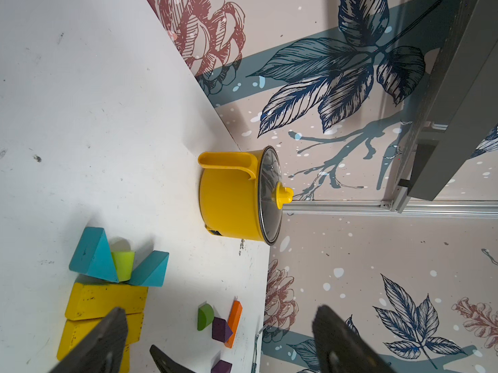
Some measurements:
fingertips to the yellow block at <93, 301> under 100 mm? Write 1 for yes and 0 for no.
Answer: 0
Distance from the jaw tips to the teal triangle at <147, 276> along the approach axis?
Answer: ~13.8 cm
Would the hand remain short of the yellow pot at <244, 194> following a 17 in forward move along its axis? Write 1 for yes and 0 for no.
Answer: 0
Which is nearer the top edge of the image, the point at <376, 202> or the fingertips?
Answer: the point at <376, 202>
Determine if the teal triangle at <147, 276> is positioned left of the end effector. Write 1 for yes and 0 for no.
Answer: 1
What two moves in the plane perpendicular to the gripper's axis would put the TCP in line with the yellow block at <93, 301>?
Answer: left 12.5 cm / down 11.0 cm
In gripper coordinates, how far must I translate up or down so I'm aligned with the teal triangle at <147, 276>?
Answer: down 12.7 cm
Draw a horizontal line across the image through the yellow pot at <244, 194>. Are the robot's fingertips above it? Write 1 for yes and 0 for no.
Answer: 0
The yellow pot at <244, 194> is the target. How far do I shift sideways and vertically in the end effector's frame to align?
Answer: right 4.1 cm / down 9.2 cm
